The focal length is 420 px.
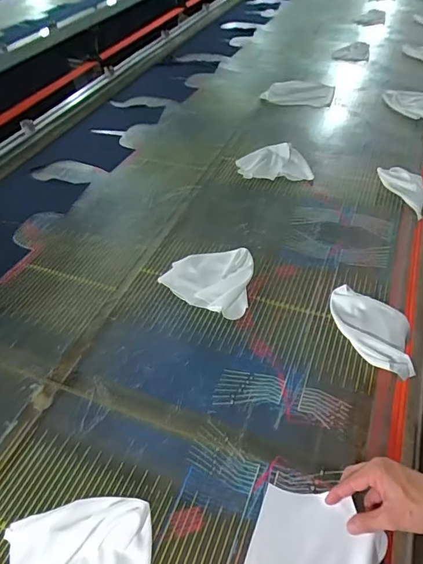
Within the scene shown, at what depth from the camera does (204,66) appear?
5.219ft

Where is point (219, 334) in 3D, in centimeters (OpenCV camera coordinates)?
(1.4, 9.5, 76.1)

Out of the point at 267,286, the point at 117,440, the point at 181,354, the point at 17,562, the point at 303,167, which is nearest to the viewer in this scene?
the point at 17,562

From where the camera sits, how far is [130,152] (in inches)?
48.64

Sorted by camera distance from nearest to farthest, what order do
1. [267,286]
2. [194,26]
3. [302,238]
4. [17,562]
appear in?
[17,562], [267,286], [302,238], [194,26]

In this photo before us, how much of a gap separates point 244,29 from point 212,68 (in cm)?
69.1

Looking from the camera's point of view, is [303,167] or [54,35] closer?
[303,167]

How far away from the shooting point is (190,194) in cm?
106.2

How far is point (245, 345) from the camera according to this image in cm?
74.5

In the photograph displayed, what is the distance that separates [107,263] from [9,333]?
0.238m

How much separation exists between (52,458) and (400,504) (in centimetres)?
48.0

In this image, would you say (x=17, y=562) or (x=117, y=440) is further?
(x=117, y=440)

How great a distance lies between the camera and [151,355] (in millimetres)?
753

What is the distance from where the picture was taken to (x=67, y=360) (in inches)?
29.92

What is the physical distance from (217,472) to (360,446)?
21.3 cm

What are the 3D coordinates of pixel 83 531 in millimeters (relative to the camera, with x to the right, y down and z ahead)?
(-169, 330, 557)

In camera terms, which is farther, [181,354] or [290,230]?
[290,230]

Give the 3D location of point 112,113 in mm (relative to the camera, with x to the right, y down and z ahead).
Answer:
(-340, -578, 1443)

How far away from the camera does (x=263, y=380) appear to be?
2.316ft

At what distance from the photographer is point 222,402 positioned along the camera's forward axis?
0.684 metres

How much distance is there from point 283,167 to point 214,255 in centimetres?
39.5

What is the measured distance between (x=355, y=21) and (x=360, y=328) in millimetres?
2166

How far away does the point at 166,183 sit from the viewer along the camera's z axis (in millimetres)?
1177
